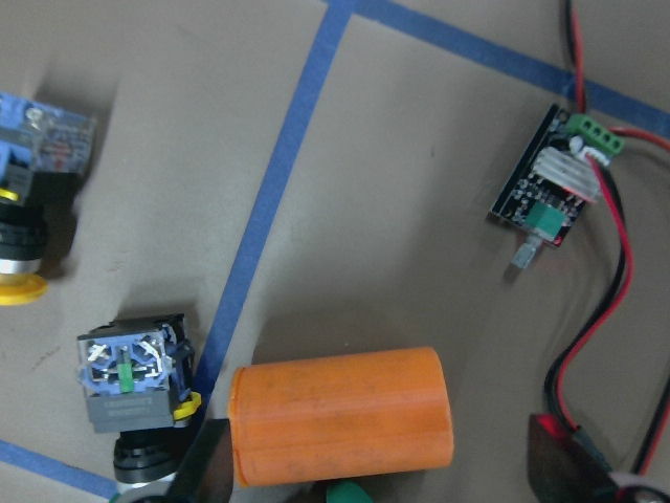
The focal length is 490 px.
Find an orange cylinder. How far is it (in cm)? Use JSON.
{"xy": [354, 414], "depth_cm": 17.5}
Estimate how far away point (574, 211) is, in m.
0.203
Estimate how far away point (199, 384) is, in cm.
21.7
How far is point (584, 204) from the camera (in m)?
0.206
